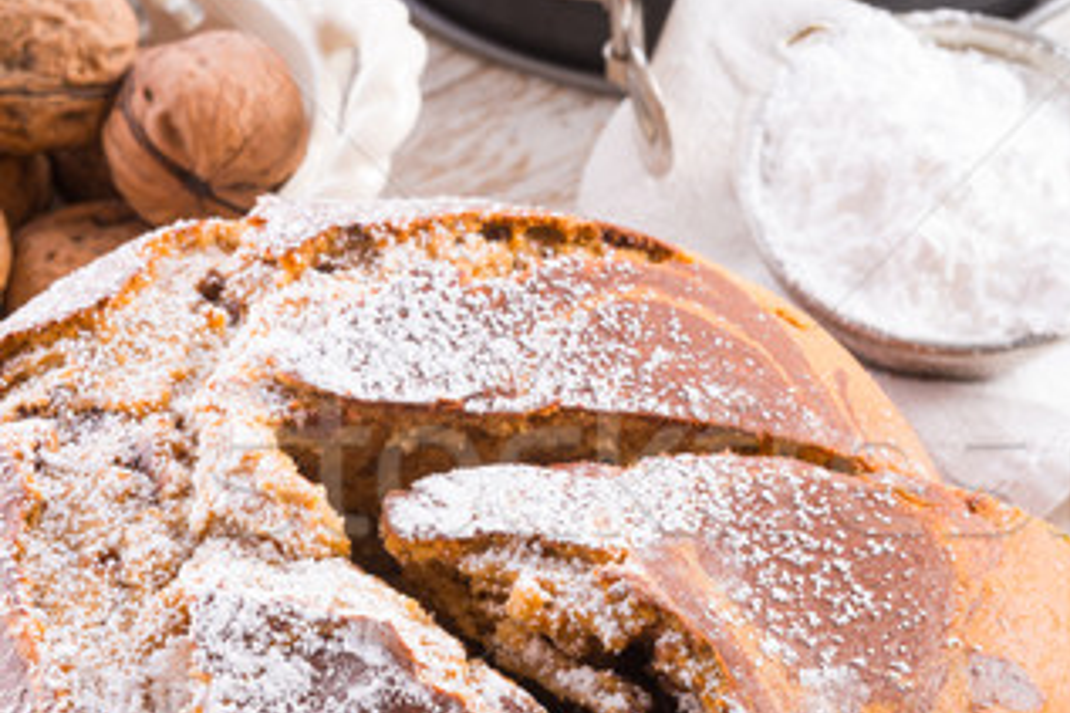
The width across the walnut located at [204, 126] works out to 3.6 cm.
From the viewpoint of this photo, the walnut located at [204, 126] is 60.0 cm away.
